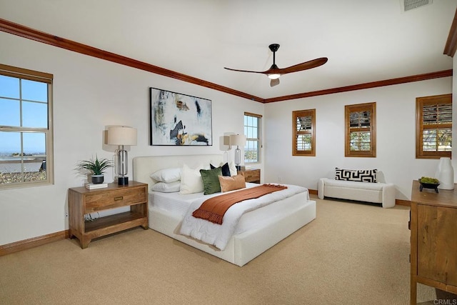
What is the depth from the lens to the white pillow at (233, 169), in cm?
434.0
